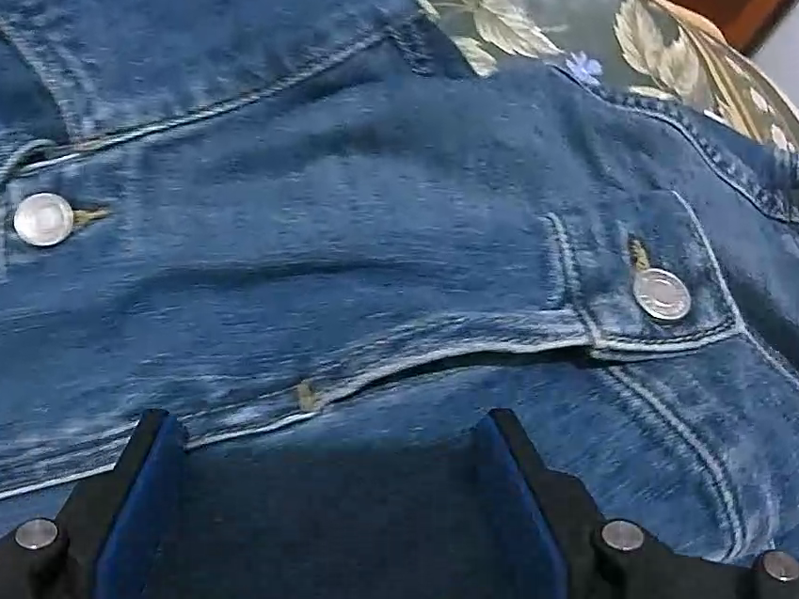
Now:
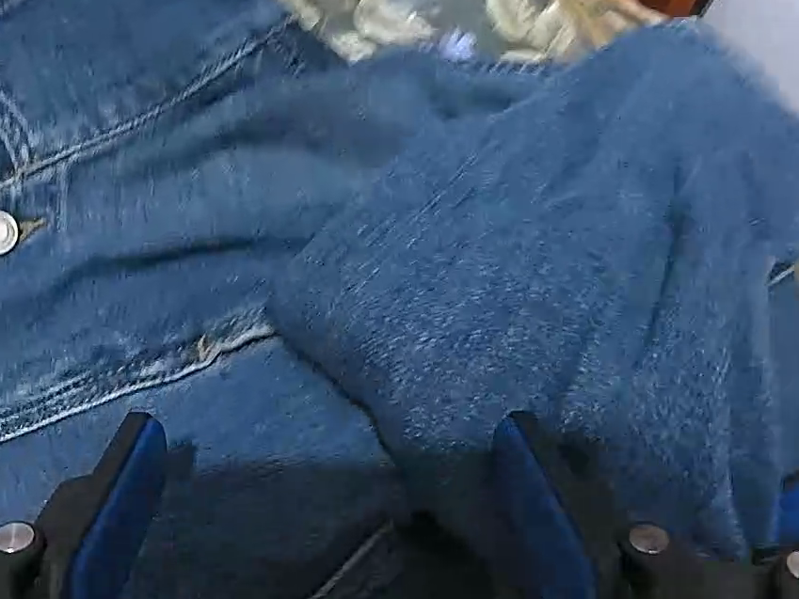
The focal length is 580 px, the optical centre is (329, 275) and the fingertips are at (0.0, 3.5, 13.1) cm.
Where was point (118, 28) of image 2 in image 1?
out of view
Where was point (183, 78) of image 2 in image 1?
[292, 62]
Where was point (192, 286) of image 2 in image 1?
[298, 315]
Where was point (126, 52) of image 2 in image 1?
[226, 21]
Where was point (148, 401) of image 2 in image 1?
[232, 451]
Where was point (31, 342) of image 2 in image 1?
[84, 364]
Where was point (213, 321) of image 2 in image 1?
[320, 359]
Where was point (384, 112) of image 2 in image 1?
[523, 134]
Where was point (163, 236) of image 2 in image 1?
[261, 249]
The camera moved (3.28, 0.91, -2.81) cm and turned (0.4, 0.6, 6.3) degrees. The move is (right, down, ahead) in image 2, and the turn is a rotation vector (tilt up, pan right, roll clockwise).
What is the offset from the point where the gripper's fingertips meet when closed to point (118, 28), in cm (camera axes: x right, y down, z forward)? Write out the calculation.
Same point in image 1: out of view, so can't triangulate
Depth ≈ 18.9 cm
Right of the camera ≈ -7.8 cm
Down from the camera ≈ -9.0 cm
Offset = (right, down, depth) − fingertips = (-7.8, -9.0, 18.9) − (0.0, 3.5, 13.1) = (-7.8, -12.5, 5.8) cm
Would closing now pinch that exact spot? no
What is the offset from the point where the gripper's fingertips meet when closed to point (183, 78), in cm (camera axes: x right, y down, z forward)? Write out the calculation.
Same point in image 1: (292, 62)
Lens distortion: too large to triangulate
Depth ≈ 19.5 cm
Right of the camera ≈ -5.3 cm
Down from the camera ≈ -7.1 cm
Offset = (right, down, depth) − fingertips = (-5.3, -7.1, 19.5) − (0.0, 3.5, 13.1) = (-5.3, -10.6, 6.4) cm
Would closing now pinch that exact spot? no
